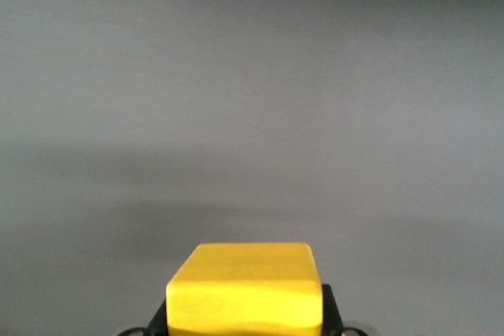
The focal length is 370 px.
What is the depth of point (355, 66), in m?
0.32
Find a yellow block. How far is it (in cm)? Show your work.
Pixel: (243, 300)
Endpoints: (168, 324), (321, 324)
Apparent size = 321 - 168 = 153 px
Real size ≈ 4.9 cm
Distance = focal length · real size / apparent size = 370 · 4.9 / 153 = 11.8 cm
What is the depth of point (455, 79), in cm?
31.5
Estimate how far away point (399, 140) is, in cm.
32.8
